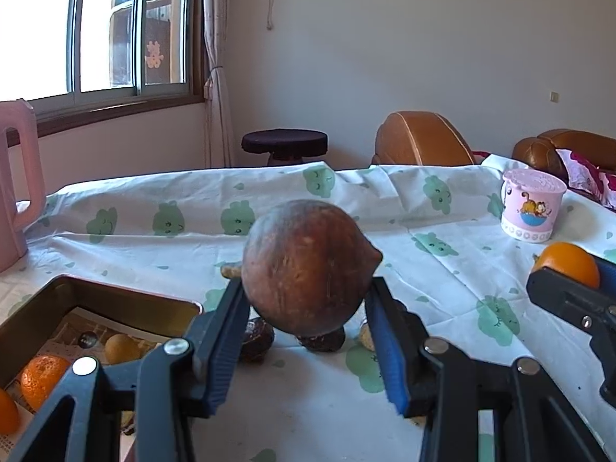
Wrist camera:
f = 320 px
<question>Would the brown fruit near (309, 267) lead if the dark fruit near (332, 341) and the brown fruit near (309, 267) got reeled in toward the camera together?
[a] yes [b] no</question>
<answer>a</answer>
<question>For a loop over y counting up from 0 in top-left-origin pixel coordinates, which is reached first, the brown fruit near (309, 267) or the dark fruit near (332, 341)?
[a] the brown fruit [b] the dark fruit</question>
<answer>a</answer>
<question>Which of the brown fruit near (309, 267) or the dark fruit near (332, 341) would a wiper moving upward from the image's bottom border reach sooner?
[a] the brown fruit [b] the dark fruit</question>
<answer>b</answer>
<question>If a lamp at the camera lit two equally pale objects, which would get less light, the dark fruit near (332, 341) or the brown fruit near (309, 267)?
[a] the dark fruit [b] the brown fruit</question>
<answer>a</answer>
